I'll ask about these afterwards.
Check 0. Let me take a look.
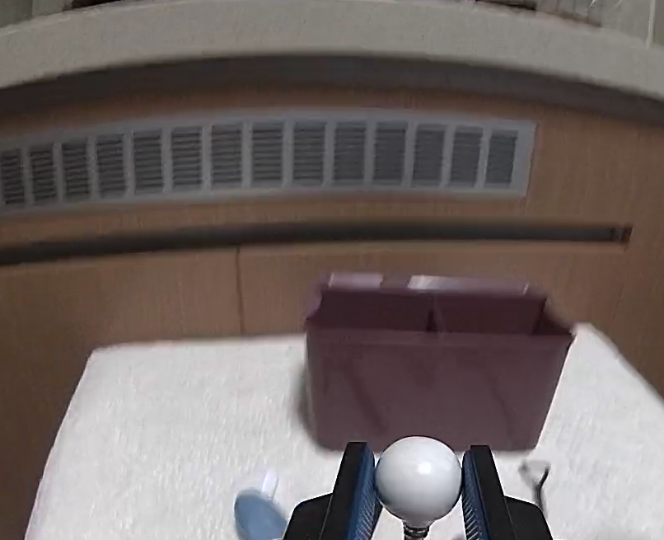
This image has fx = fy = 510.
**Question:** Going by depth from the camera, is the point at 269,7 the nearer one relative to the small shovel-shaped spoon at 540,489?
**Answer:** No.

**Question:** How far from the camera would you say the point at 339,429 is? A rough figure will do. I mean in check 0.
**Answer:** It's about 353 mm away.

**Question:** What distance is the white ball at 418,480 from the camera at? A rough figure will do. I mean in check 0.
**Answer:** About 99 mm.

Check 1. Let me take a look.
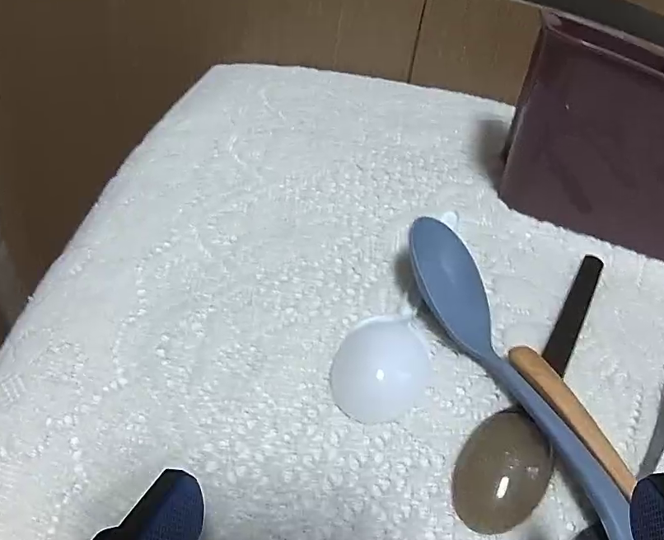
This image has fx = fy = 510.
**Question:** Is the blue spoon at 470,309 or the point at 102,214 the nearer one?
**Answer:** The blue spoon at 470,309.

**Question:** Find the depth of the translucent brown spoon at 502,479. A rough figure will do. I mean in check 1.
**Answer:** It's about 149 mm away.

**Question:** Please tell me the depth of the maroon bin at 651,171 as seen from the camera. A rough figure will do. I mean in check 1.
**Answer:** 225 mm, roughly.

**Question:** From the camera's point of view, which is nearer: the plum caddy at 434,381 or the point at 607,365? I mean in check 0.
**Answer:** The plum caddy at 434,381 is nearer.

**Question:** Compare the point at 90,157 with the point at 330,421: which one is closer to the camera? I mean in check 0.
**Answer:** It looks like the point at 330,421 is nearer.

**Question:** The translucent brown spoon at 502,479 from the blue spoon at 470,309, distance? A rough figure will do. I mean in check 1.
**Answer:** Around 72 mm, point to point.

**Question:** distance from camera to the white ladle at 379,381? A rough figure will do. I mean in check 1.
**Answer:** Estimated at 178 mm.

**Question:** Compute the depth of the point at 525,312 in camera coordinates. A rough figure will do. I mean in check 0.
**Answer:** Somewhere near 378 mm.

